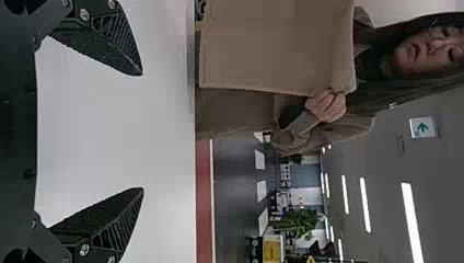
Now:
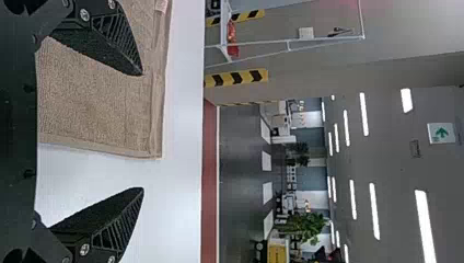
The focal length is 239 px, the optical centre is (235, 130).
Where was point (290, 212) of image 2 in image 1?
[285, 209]
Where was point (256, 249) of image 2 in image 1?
[252, 245]
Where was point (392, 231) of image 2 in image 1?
[382, 224]
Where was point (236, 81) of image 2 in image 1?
hidden
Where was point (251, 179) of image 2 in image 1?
[245, 177]
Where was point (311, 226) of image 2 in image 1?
[305, 221]
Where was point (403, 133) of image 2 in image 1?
[389, 128]
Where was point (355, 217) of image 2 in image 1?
[347, 211]
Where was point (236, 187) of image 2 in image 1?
[231, 186]
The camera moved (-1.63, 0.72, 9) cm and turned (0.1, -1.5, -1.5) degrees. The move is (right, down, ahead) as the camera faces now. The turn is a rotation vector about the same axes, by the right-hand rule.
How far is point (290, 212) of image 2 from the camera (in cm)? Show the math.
Match in image 1: (285, 209)
Lens distortion: small
Without the rotation = (285, 209) rotated by (-0.1, 1.5, 1.5) degrees = (289, 211)
Shift in x = 289 − 290 = -1 px, too small to triangulate
Depth ≈ 893.5 cm
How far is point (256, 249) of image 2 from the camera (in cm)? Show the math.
Match in image 1: (252, 245)
Lens distortion: small
Without the rotation = (252, 245) rotated by (-0.1, 1.5, 1.5) degrees = (255, 246)
Shift in y = 246 − 249 = -3 px, too small to triangulate
Depth ≈ 504.2 cm
